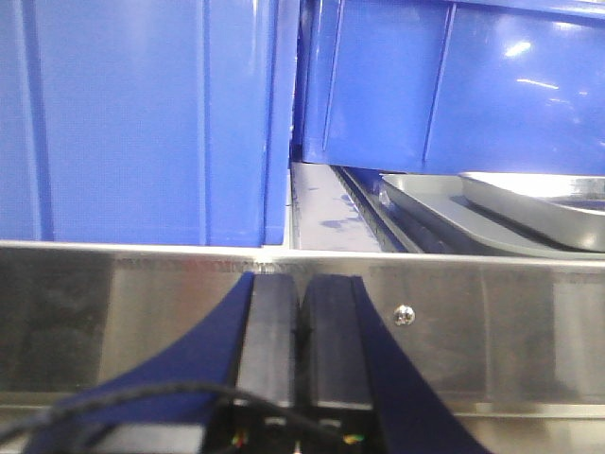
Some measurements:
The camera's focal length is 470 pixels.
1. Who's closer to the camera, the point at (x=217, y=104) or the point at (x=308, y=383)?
the point at (x=308, y=383)
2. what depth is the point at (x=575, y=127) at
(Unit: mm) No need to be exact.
511 millimetres
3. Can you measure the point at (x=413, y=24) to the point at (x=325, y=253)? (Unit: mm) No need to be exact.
330 millimetres
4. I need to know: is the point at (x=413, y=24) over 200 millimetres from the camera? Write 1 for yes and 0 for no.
1
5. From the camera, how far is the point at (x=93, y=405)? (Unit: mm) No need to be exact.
62 millimetres
